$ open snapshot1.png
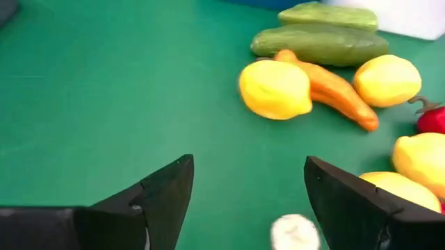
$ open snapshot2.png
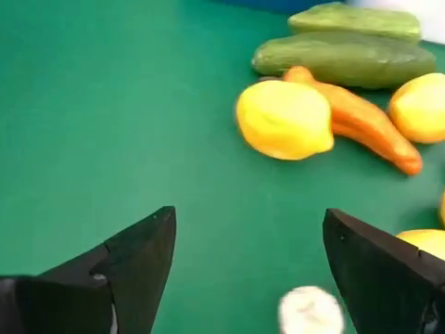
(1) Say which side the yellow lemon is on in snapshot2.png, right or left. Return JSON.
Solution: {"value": "right"}
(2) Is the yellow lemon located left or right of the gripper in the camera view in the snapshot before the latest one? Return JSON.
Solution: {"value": "right"}
